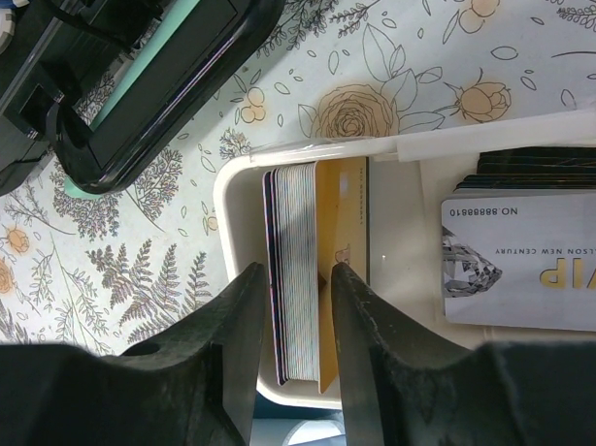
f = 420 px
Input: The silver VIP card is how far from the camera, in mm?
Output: 157
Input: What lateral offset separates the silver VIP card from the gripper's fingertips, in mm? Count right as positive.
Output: 106
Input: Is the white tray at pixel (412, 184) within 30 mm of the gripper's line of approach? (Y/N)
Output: N
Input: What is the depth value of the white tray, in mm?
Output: 187
